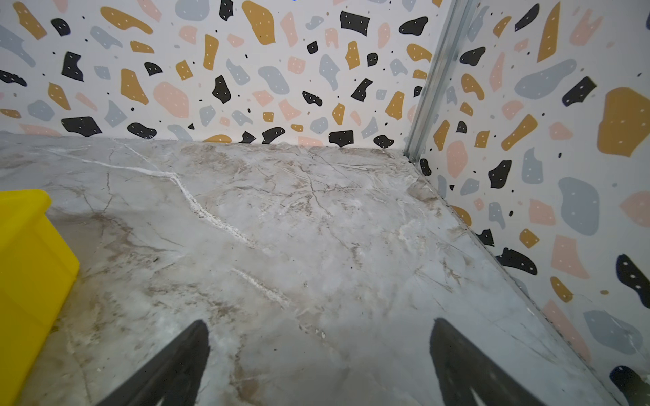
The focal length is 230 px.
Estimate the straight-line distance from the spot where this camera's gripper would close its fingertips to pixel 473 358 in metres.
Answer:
0.054

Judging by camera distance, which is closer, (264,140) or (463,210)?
(463,210)

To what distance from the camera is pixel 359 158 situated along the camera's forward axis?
0.445 metres

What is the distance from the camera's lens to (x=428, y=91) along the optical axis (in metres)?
0.457

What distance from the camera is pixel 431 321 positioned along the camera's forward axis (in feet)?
0.684

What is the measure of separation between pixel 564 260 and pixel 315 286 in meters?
0.291

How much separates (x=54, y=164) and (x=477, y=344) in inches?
22.12

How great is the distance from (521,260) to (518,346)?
15.4 centimetres

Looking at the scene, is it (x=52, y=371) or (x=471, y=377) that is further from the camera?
(x=52, y=371)

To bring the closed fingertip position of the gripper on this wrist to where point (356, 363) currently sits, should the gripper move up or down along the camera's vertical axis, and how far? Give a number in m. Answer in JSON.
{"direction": "down", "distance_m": 0.069}

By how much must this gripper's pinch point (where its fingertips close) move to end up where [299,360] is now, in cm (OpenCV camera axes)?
(-1.5, 6.5, 8.0)

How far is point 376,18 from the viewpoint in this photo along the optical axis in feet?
1.299

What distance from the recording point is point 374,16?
1.293 feet

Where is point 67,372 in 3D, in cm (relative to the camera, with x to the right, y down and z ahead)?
(-17.1, 11.0, 15.4)

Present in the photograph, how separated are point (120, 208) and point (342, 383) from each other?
0.304m

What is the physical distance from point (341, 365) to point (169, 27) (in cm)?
49.3

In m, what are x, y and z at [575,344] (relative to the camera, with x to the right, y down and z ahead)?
(0.282, 0.150, 0.252)

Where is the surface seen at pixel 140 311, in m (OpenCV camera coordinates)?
(-0.149, 0.087, 0.190)

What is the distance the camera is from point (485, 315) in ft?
0.718

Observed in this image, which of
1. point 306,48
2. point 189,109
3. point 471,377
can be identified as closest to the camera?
point 471,377

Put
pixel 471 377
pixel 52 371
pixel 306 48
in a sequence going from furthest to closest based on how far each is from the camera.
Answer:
pixel 306 48
pixel 52 371
pixel 471 377

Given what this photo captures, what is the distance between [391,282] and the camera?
0.237 meters

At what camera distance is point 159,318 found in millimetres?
187

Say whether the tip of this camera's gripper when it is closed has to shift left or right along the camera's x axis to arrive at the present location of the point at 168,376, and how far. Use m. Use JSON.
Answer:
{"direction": "left", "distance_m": 0.045}

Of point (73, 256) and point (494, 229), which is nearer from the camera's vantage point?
point (73, 256)

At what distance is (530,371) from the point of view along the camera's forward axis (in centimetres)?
18.6

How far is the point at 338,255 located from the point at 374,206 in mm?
107
